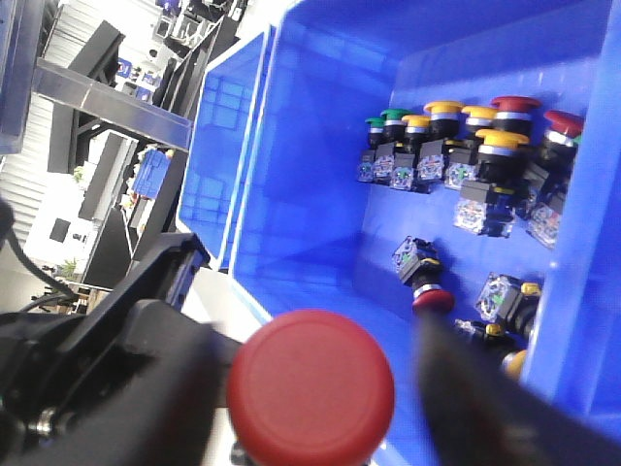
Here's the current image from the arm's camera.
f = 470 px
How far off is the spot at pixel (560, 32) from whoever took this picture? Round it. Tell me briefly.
The depth of the spot at pixel (560, 32) is 15 in.

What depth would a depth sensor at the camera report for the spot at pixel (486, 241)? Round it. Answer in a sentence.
Seen from the camera, the spot at pixel (486, 241) lies at a depth of 16 in.

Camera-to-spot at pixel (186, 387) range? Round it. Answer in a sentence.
From the viewpoint of this photo, the spot at pixel (186, 387) is 4 in away.

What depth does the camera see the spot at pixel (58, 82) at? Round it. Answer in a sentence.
The distance between the lens and the spot at pixel (58, 82) is 35 in.

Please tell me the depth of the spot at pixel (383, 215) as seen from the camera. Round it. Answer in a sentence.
The depth at the spot at pixel (383, 215) is 22 in.

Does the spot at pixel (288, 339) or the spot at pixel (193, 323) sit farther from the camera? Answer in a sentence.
For the spot at pixel (288, 339) versus the spot at pixel (193, 323), the deeper object is the spot at pixel (193, 323).

